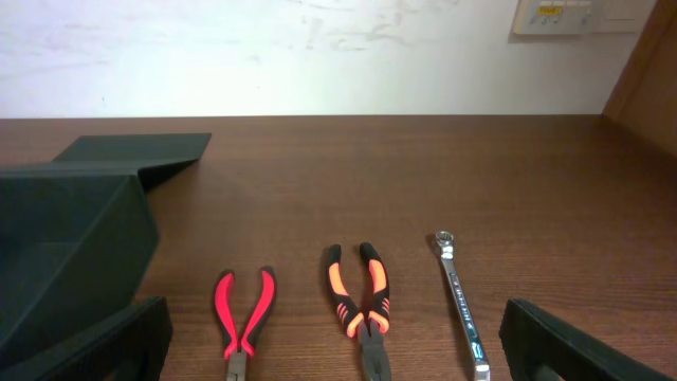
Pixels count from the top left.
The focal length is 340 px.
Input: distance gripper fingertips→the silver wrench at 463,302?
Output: 22.6 centimetres.
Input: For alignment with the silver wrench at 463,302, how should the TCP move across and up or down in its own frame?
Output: 10.6 centimetres right / 13.3 centimetres down.
